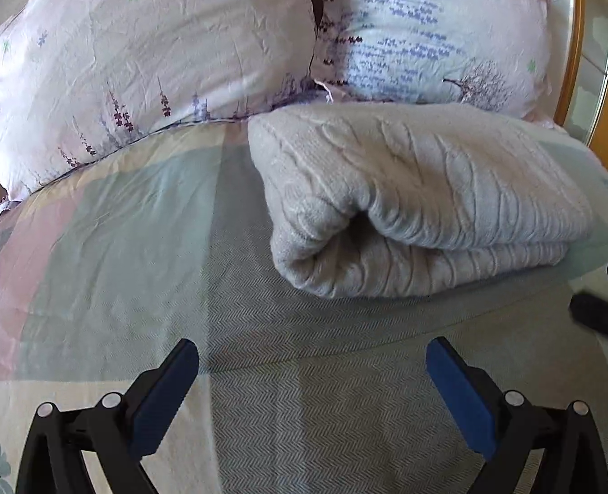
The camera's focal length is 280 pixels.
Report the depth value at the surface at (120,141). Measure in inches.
That's 11.6 inches.

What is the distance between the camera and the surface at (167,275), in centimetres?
Roughly 16.0 centimetres.

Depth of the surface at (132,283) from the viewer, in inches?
Close to 6.2 inches.

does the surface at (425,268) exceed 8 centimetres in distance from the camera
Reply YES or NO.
YES

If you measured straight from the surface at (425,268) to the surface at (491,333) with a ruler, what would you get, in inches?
~2.1 inches

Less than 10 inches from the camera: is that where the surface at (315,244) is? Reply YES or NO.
YES

